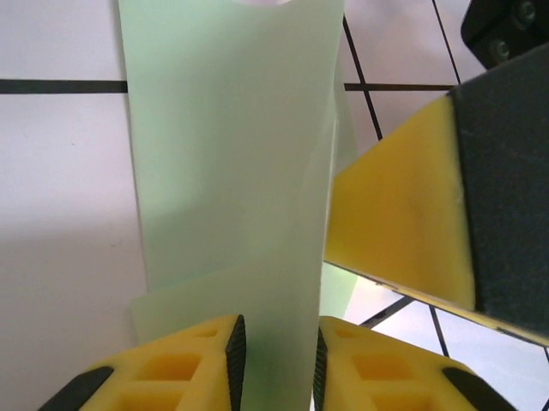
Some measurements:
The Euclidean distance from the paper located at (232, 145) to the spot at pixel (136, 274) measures 2 inches.
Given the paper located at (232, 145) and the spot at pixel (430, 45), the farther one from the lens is the spot at pixel (430, 45).
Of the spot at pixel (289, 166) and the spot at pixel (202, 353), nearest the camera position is the spot at pixel (202, 353).
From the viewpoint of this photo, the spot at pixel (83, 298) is 3 inches away.
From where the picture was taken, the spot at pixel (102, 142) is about 4 inches away.
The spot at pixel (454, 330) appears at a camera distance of 6 inches.
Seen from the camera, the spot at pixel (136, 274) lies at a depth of 4 inches.
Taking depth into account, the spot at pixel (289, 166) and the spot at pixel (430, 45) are 6 inches apart.
